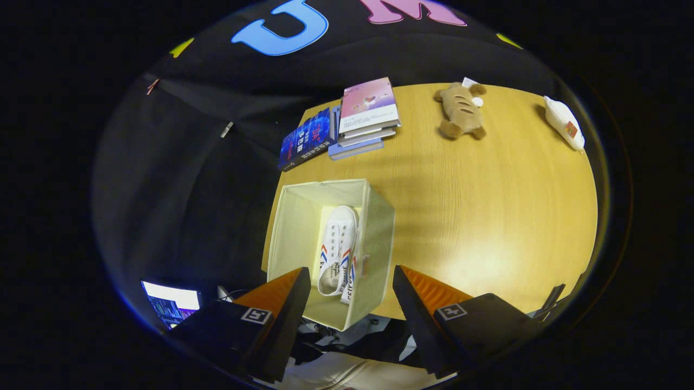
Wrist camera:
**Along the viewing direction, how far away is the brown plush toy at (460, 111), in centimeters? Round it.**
32cm

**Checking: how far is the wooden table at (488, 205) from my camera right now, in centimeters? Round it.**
30cm

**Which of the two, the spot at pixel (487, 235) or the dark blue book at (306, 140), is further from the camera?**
the dark blue book at (306, 140)

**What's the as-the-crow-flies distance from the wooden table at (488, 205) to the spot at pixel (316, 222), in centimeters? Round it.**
42cm

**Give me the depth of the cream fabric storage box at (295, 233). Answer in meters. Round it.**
0.40m

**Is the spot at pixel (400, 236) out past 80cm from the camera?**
no

